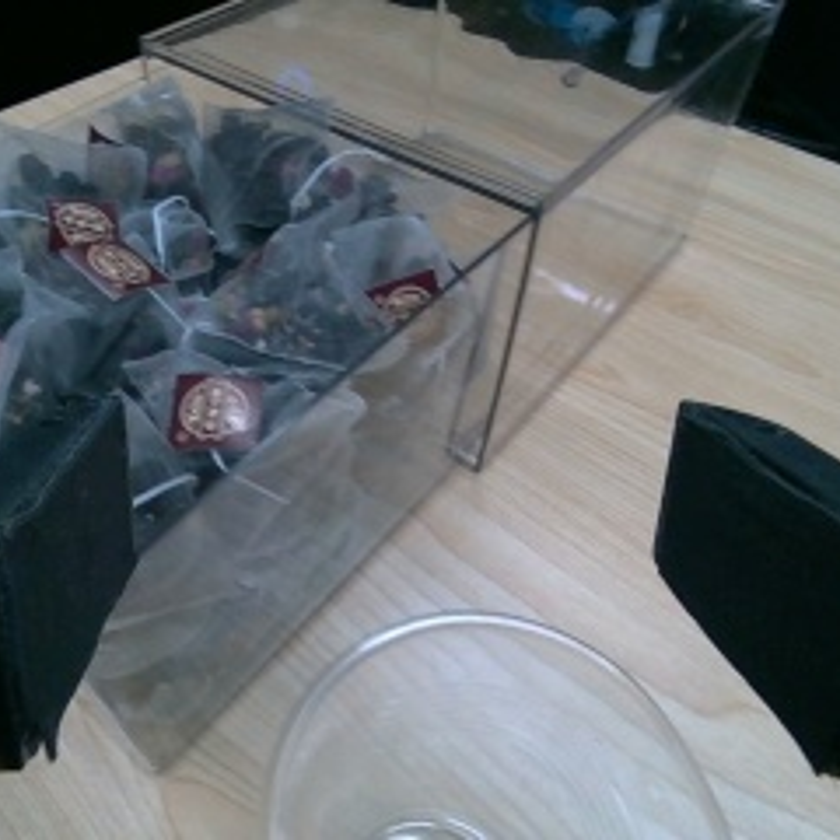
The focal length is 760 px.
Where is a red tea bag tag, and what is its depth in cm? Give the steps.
Location: (215, 400)
Endpoints: (173, 413), (260, 413)
Apparent size = 260 - 173 = 87 px
Physical size: about 1.9 cm
Distance = focal length * physical size / apparent size = 760 * 1.9 / 87 = 16.6 cm
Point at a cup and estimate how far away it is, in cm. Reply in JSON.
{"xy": [474, 733], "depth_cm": 21.3}
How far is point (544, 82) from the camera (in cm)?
36.4
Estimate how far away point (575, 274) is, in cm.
24.5
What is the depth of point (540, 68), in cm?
36.0
